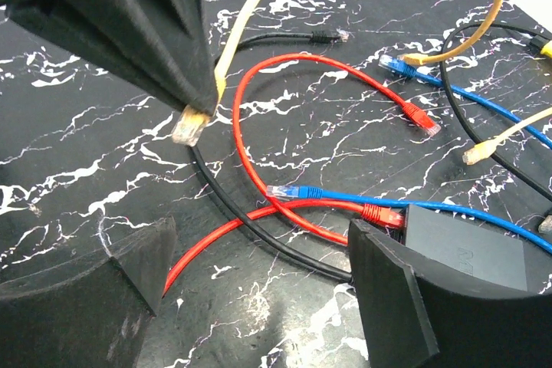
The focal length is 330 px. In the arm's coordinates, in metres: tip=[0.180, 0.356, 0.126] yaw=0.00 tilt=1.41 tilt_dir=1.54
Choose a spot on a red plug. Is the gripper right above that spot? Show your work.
Red plug: pixel (415, 113)
Going straight down, the gripper lands at: (244, 287)
Offset right in the image ≈ 0.167 m
Offset up in the image ≈ 0.175 m
Image right, in the arm's axes = (cos(yaw), sin(yaw)) = (cos(0.00), sin(0.00)) = (1.000, 0.000)
Image up, in the arm's axes = (-sin(yaw), cos(yaw)) = (0.000, 1.000)
Move = offset right * image right + offset up * image up = 0.167 * (1.000, 0.000) + 0.175 * (0.000, 1.000) = (0.167, 0.175) m
New position = tip + move = (0.180, 0.356) + (0.167, 0.175) = (0.347, 0.531) m
Length of the move = sqrt(0.167^2 + 0.175^2) = 0.242 m
Lined up (within 0.02 m)? 0.242 >= 0.02, so no
